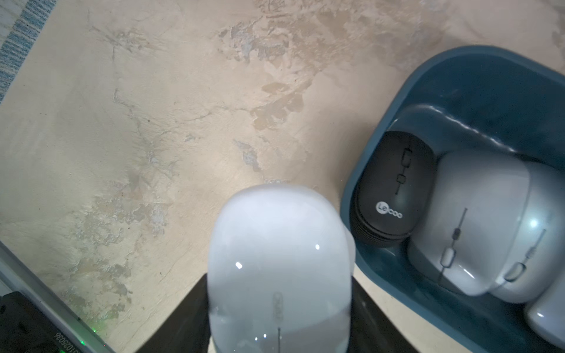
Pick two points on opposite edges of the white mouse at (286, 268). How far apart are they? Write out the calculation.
Physical size ≈ 5.6 cm
Edge pixels: (208, 268), (352, 268)
Apparent size = 352 − 208 = 144 px
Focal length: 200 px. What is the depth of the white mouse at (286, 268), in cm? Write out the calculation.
Depth = focal length × physical size ÷ apparent size = 200 × 5.6 ÷ 144 = 7.8 cm
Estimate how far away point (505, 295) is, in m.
0.160
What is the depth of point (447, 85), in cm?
16.1
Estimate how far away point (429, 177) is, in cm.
16.8
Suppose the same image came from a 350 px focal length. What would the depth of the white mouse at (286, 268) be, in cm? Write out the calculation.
Depth = focal length × physical size ÷ apparent size = 350 × 5.6 ÷ 144 = 13.6 cm
